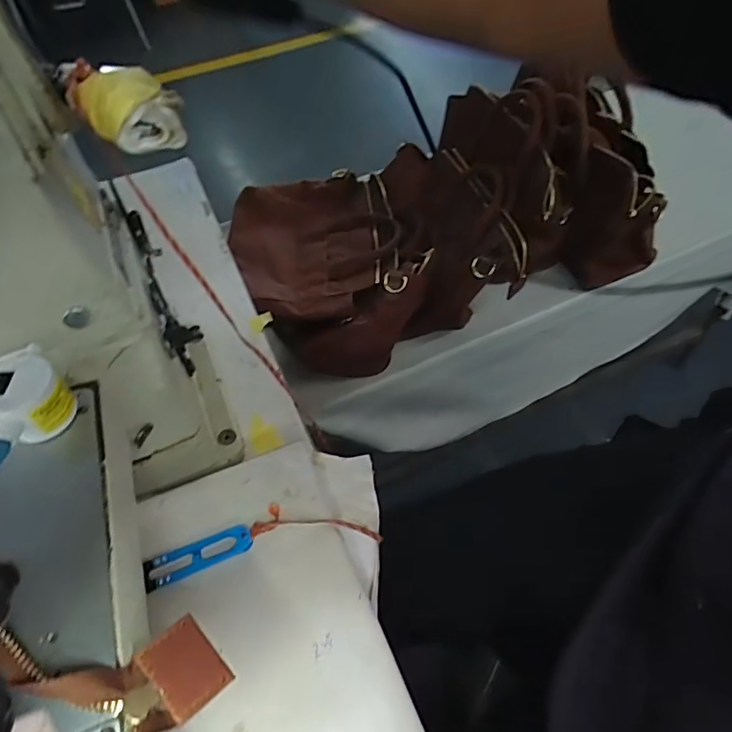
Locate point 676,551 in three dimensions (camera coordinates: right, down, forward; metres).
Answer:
(0.255, 0.153, 0.437)

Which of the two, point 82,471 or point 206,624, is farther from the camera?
point 206,624

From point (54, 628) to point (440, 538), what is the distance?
0.37 metres

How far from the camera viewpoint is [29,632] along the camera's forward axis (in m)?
0.22

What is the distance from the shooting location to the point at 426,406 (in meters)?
0.85

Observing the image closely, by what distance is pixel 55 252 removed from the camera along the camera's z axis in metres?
0.28

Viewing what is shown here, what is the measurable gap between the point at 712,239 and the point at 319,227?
0.65 metres

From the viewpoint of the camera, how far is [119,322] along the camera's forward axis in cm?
31.8

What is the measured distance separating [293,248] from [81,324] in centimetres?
52.2

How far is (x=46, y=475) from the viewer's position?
0.894 feet

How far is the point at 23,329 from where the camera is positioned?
294mm

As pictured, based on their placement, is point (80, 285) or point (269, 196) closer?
point (80, 285)

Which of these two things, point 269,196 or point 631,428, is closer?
point 631,428

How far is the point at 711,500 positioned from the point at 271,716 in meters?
0.39

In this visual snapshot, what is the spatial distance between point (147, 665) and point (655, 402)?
1457mm

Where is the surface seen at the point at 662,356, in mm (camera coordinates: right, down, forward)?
(746, -23, 1339)

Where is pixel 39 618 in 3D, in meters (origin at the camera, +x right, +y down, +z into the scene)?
(-0.140, 0.108, 0.228)

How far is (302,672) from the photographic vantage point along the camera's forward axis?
1.086 feet

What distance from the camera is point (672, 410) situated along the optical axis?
1391 mm

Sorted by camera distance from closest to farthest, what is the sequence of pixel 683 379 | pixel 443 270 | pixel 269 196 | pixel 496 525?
1. pixel 496 525
2. pixel 443 270
3. pixel 269 196
4. pixel 683 379

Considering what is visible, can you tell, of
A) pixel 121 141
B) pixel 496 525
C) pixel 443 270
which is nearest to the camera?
pixel 121 141

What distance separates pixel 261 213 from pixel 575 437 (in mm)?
1039

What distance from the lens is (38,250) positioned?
27.1 cm
